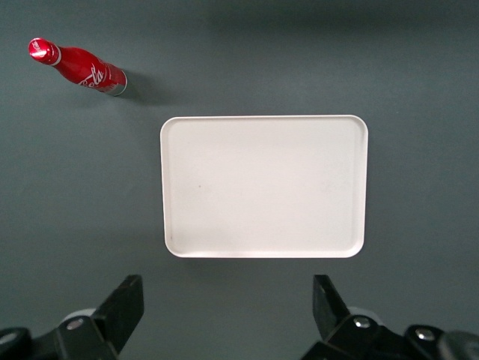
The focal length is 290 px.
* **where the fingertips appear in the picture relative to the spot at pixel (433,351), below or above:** Above
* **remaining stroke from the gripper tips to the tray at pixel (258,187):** 39 cm
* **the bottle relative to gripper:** Left by 22 cm, up by 18 cm and forward by 27 cm
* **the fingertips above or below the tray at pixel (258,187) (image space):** Below
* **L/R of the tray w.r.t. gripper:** Right
